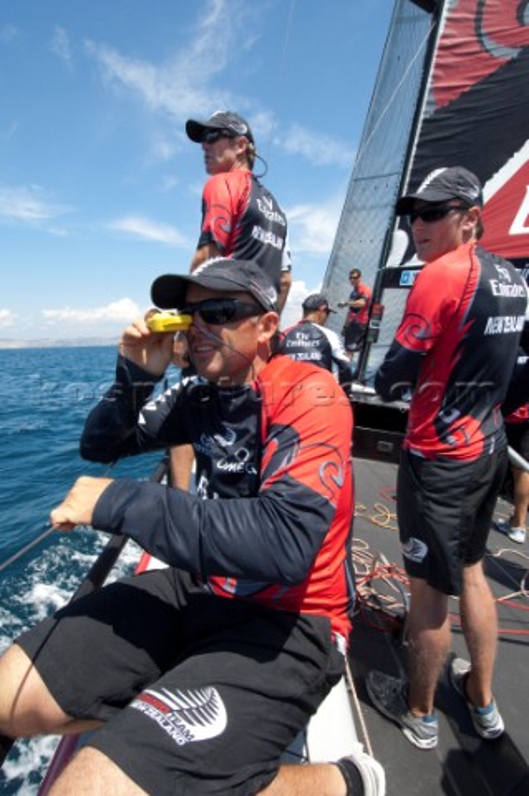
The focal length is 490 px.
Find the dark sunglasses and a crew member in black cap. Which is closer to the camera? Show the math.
Dark sunglasses: at (223, 310), depth: about 97.7 cm
Crew member in black cap: at (234, 221), depth: about 159.1 cm
Compare the depths: 97.7 < 159.1
Closer to the camera: dark sunglasses
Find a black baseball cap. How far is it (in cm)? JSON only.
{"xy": [216, 281], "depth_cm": 95.1}
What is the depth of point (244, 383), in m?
1.03
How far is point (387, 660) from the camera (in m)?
1.49
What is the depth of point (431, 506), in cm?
113.4
